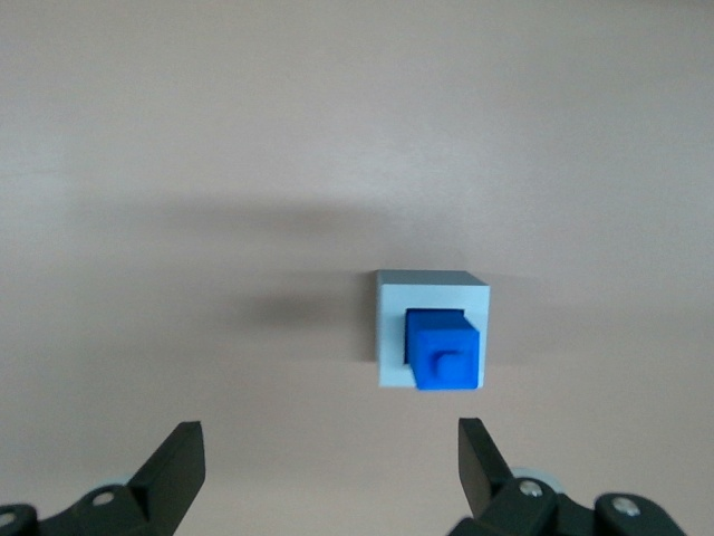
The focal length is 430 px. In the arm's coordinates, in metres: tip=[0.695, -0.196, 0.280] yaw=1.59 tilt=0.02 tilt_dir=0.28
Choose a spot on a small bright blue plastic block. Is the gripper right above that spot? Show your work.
Small bright blue plastic block: pixel (442, 341)
Spot straight below the gripper: (352, 278)
Offset right in the picture ~ 0.068 m
Offset up in the picture ~ -0.024 m
Picture right, in the arm's axes = (cos(yaw), sin(yaw)) = (cos(1.59), sin(1.59)) = (-0.019, 1.000)
Picture up, in the arm's axes = (-sin(yaw), cos(yaw)) = (-1.000, -0.019)
Move = offset right * picture right + offset up * picture up = 0.068 * (-0.019, 1.000) + (-0.024) * (-1.000, -0.019) = (0.023, 0.068) m
Target = tip + move = (0.695, -0.196) + (0.023, 0.068) = (0.718, -0.128) m
Length of the move = sqrt(0.023**2 + 0.068**2) = 0.072 m
Lined up (within 0.02 m)? 0.072 >= 0.02, so no
